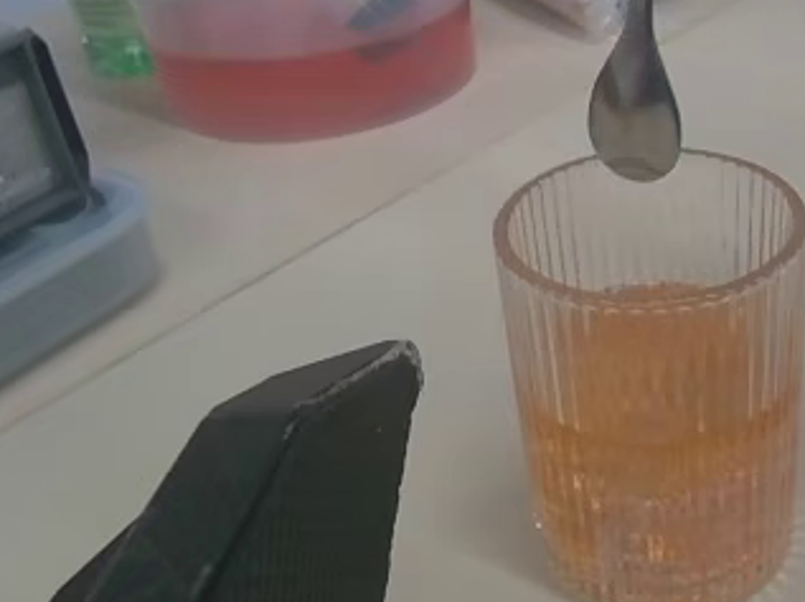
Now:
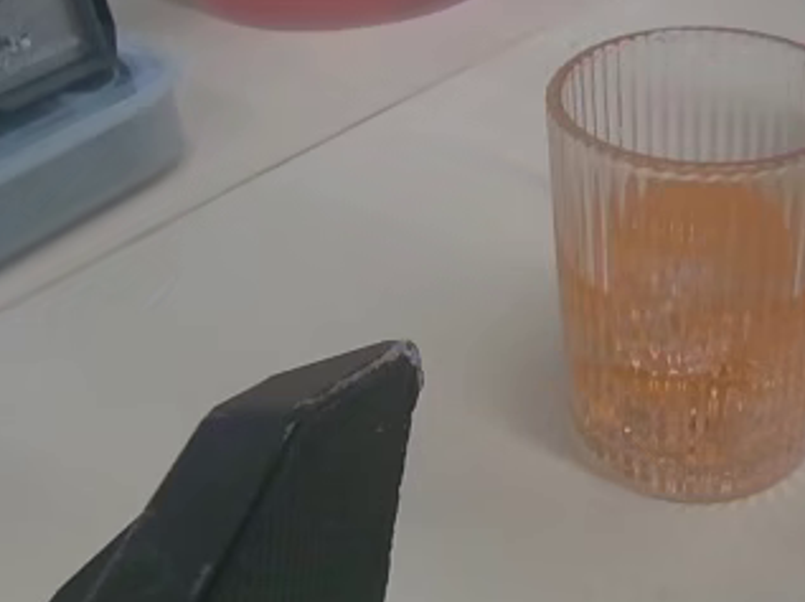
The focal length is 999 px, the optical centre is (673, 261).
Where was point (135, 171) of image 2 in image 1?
[110, 298]
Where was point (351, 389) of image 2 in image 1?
on the gripper
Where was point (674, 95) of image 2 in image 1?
[628, 214]
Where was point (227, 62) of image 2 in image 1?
[204, 178]
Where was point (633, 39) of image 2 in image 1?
[584, 164]
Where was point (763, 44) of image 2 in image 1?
[712, 162]
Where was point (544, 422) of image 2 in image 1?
[514, 545]
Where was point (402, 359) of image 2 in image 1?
on the gripper
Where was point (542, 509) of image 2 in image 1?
out of view
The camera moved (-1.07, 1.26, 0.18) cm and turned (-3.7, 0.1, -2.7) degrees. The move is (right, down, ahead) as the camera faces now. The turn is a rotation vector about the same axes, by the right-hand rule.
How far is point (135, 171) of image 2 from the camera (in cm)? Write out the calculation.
In image 1: (110, 298)
Lens distortion: too large to triangulate
Estimated depth ≈ 33.7 cm
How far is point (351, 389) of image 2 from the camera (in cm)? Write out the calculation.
In image 1: it moves with the camera, so can't triangulate
Estimated depth ≈ 8.2 cm
